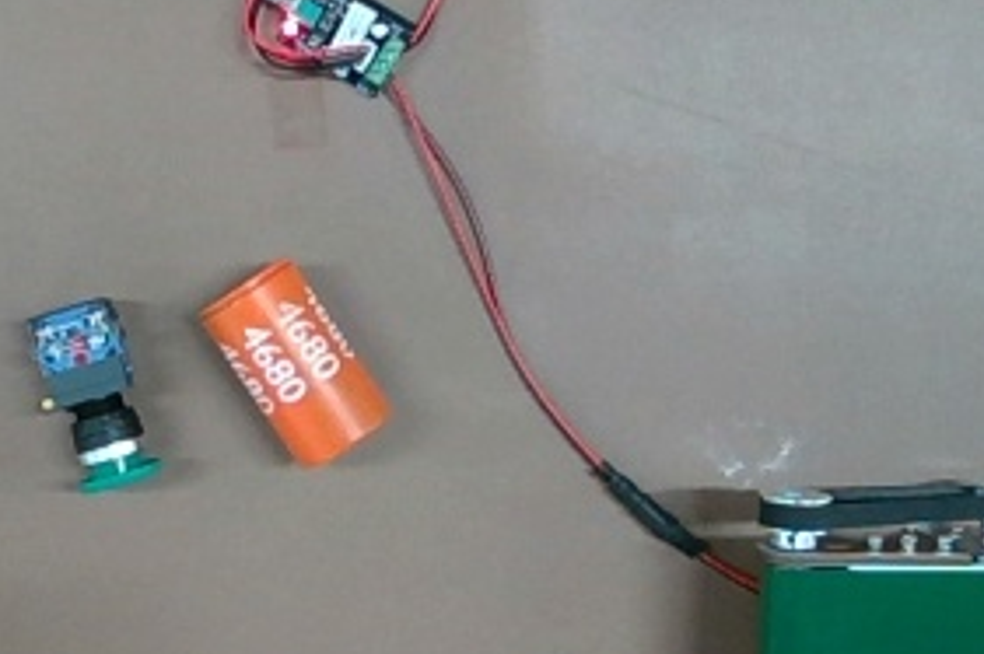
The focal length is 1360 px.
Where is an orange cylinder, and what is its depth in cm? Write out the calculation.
Pixel: (288, 354)
Edges: (242, 285), (351, 444)
Size in the image = sqrt((351 - 242)**2 + (444 - 285)**2) = 193 px
Actual size ~ 7.8 cm
Depth = focal length * actual size / size in the image = 1360 * 7.8 / 193 = 55.0 cm
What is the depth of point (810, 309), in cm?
59.5
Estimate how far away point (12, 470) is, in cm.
59.2
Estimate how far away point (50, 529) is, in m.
0.60
